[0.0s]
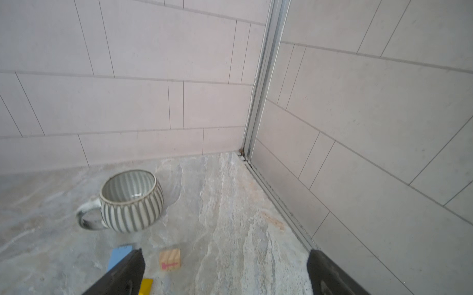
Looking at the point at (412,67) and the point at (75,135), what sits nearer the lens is the point at (412,67).
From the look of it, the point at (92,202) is 24.9 centimeters from the camera.
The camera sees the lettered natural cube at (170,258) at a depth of 24.1 centimeters.
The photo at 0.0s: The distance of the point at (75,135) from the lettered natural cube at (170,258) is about 36.9 centimeters.
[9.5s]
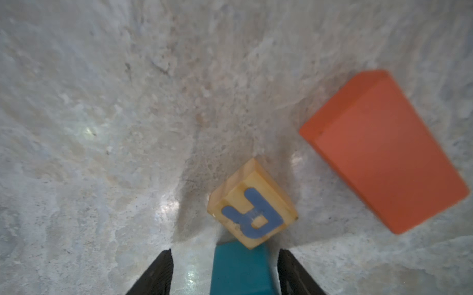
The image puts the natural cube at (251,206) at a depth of 7.4 centimeters.
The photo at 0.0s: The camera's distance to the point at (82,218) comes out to 24.0 centimeters.
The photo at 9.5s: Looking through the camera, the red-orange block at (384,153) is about 6.6 centimeters away.
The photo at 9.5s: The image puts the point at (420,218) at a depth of 7.5 centimeters.
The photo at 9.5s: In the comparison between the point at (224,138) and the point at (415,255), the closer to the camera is the point at (224,138).
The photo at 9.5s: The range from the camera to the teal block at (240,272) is 8.2 centimeters.
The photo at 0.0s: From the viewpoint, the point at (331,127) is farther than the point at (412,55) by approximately 10.0 centimeters.
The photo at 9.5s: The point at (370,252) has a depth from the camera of 10.1 centimeters.
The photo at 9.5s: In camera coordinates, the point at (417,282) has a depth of 10.8 centimeters.
